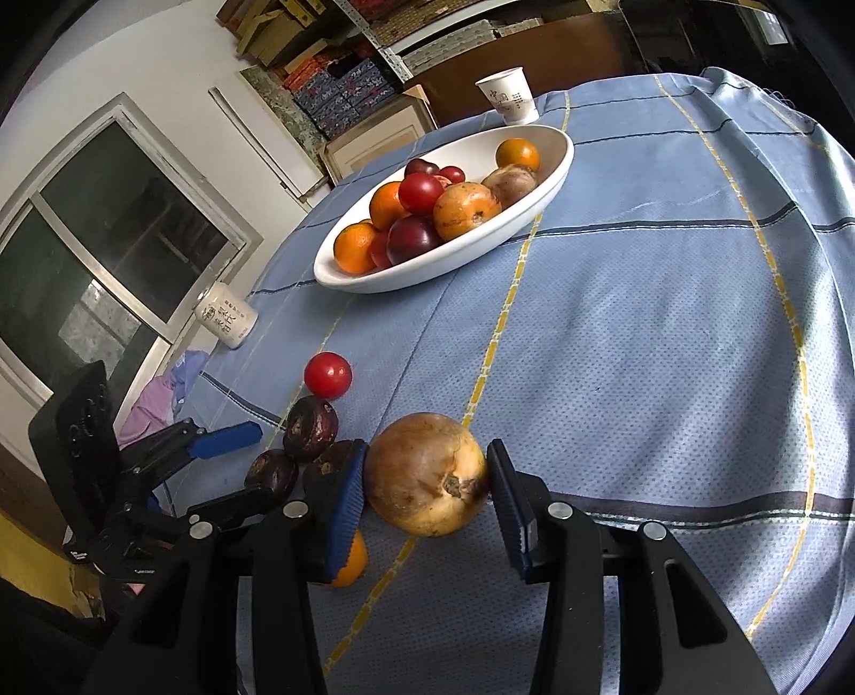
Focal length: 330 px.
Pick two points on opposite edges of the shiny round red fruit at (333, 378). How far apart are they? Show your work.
True size ≈ 3.2 cm
Edges: (306, 364), (349, 386)
Apparent size = sqrt((349 - 306)^2 + (386 - 364)^2) = 48 px
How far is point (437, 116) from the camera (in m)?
1.077
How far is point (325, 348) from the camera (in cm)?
26.3
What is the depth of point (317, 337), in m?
0.283
